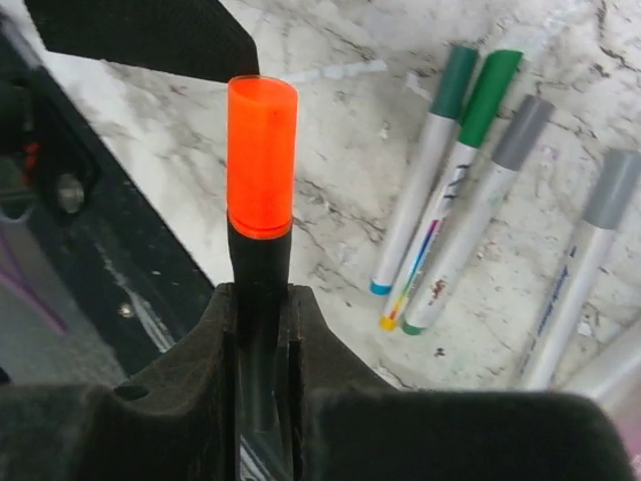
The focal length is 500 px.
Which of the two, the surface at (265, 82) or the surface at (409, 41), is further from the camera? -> the surface at (409, 41)
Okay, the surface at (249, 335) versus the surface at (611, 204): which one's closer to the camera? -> the surface at (249, 335)
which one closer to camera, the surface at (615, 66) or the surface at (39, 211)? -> the surface at (615, 66)
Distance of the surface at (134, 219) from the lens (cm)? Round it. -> roughly 35 cm
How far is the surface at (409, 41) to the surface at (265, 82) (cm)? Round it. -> roughly 14 cm
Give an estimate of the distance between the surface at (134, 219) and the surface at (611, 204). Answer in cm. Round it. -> roughly 29 cm
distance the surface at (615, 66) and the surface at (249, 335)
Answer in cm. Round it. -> roughly 18 cm
